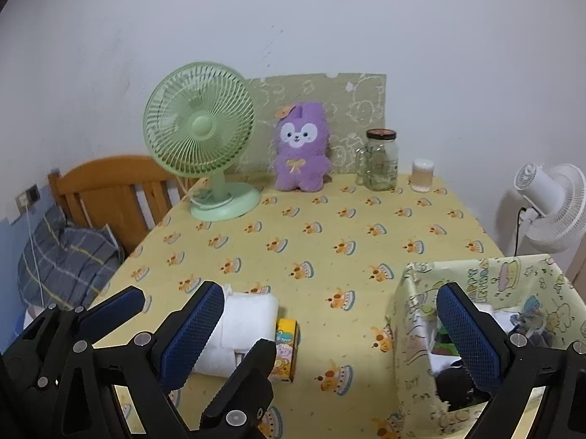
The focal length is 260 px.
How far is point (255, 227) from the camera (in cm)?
48.5
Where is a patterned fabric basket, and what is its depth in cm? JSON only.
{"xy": [532, 283], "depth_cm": 23.3}
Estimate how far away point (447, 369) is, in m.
0.178
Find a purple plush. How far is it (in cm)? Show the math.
Position in the image: (302, 165)
Opposite edges: (277, 147), (326, 147)
Size in the image = 326 - 277 = 49 px
Real size ≈ 11.9 cm
Depth = focal length * real size / size in the image = 260 * 11.9 / 49 = 63.1 cm
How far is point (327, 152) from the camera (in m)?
0.688
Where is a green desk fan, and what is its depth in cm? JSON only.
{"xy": [198, 116], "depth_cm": 36.7}
